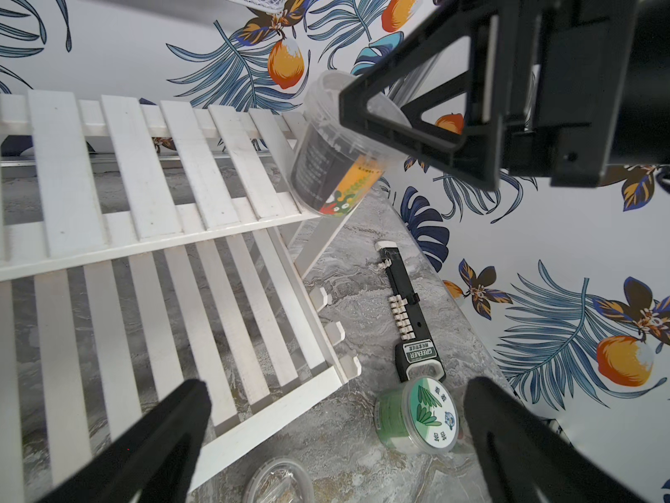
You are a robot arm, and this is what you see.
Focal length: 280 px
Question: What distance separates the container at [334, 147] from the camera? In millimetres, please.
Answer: 166 millimetres

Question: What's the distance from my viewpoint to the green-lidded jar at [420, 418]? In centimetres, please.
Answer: 37.2 centimetres

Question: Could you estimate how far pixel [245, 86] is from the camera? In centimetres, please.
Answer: 49.1 centimetres

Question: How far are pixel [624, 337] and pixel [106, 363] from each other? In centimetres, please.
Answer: 71.6 centimetres

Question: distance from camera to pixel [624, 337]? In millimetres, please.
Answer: 480 millimetres

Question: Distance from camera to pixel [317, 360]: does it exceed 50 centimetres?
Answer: nope

